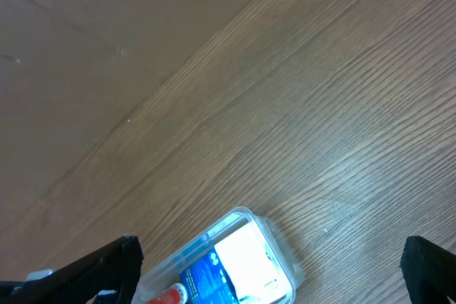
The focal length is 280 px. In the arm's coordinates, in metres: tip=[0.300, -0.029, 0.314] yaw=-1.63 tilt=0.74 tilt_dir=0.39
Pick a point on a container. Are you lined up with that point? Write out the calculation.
Container: pixel (162, 277)
Spot straight below the gripper: (352, 224)
Offset right in the picture ~ -0.294 m
Offset up in the picture ~ -0.089 m
Picture right, in the arm's axes = (cos(yaw), sin(yaw)) = (cos(-1.63), sin(-1.63)) = (-0.059, -0.998)
Picture up, in the arm's axes = (-sin(yaw), cos(yaw)) = (0.998, -0.059)
Move = offset right * picture right + offset up * picture up = -0.294 * (-0.059, -0.998) + (-0.089) * (0.998, -0.059) = (-0.071, 0.299) m
Goal = tip + move = (0.300, -0.029) + (-0.071, 0.299) = (0.229, 0.270) m
Distance to move = sqrt((-0.071)**2 + 0.299**2) = 0.307 m
Lined up (within 0.02 m)? 0.307 >= 0.02, so no
